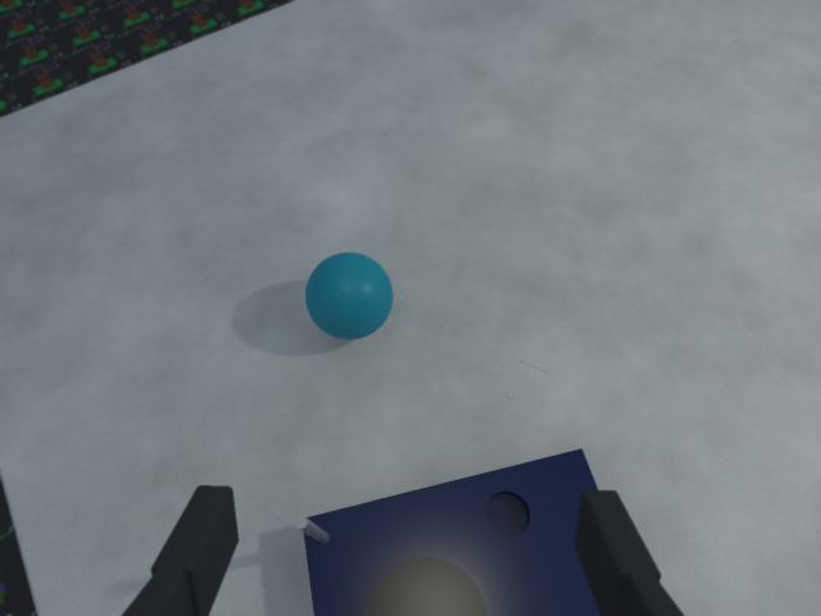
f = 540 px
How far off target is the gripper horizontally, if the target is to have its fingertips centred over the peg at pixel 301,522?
3.6 cm

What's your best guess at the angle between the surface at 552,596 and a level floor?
0°

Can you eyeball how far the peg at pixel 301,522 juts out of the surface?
4.5 cm

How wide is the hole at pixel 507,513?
1.7 cm

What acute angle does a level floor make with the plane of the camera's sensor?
29°

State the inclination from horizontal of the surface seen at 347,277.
9°

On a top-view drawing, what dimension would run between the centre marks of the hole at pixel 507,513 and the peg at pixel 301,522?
7.4 cm

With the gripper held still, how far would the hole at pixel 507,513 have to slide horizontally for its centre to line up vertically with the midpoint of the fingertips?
3.9 cm

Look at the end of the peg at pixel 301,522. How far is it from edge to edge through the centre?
0.4 cm

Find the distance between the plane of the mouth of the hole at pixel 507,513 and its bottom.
0.7 cm

